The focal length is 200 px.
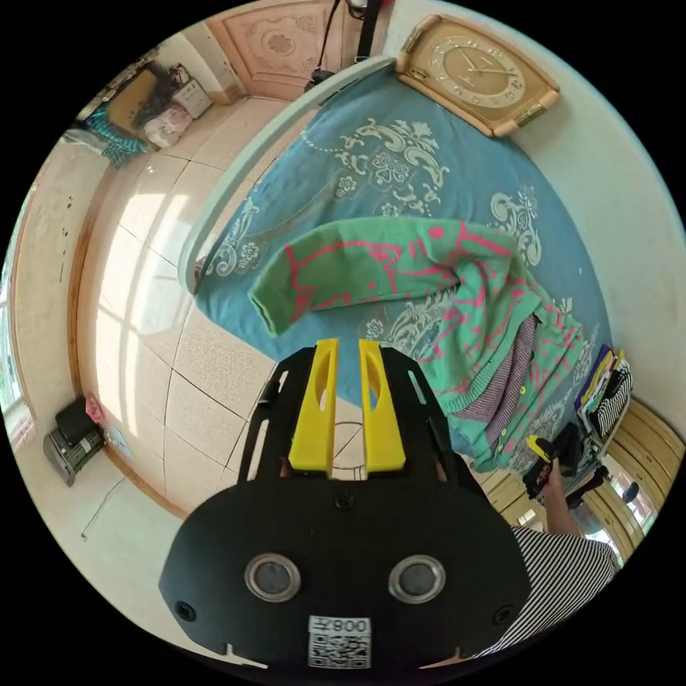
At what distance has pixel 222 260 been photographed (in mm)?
374

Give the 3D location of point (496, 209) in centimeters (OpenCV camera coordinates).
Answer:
(41.4, -38.6, 37.2)

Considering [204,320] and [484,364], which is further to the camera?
[204,320]

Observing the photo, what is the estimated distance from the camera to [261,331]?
439mm

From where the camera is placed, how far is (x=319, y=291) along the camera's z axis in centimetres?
39.1

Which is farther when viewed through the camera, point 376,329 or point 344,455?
point 344,455

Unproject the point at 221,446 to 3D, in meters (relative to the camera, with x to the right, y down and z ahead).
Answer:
(-0.973, 0.754, 1.271)

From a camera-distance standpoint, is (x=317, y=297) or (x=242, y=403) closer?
(x=317, y=297)

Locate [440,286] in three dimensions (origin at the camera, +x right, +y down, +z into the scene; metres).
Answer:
(0.218, -0.145, 0.420)

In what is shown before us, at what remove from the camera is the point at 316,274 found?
1.202 ft

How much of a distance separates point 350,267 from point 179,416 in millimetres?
1680

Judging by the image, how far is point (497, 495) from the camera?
132.1 centimetres

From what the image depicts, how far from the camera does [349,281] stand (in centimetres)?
39.7

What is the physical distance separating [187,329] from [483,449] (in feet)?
5.203

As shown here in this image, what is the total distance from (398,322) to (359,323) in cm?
9.3

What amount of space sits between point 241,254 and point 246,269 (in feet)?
0.118

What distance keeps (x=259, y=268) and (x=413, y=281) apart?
1.102 feet

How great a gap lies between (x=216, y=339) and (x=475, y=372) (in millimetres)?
1233

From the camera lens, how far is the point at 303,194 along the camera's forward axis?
350 millimetres

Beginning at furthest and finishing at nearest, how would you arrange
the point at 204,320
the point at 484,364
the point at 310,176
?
1. the point at 204,320
2. the point at 484,364
3. the point at 310,176

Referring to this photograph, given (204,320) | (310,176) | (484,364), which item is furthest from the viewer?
(204,320)

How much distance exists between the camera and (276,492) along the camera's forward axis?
0.048 metres

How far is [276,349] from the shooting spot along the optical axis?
0.457 metres
